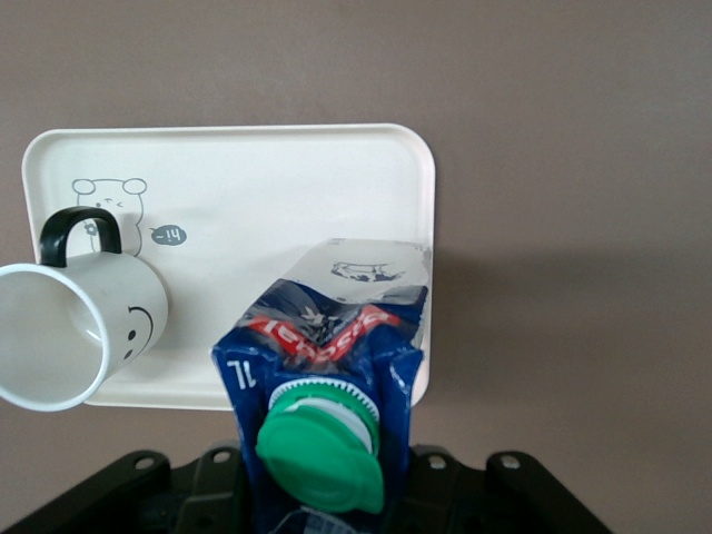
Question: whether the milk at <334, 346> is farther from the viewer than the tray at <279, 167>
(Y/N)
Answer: N

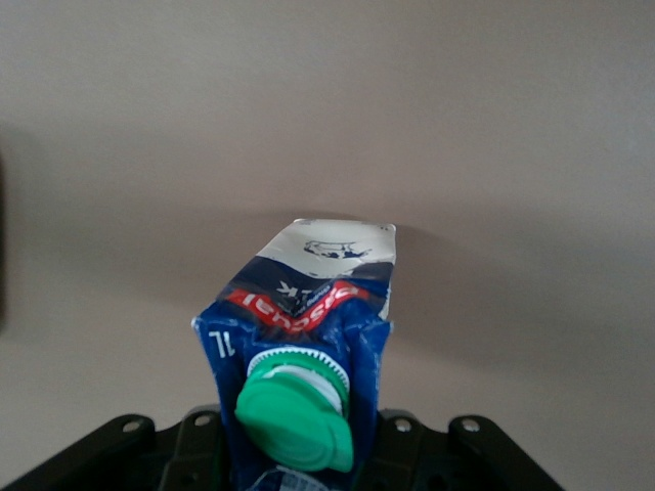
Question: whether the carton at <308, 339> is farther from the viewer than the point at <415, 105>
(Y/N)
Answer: N

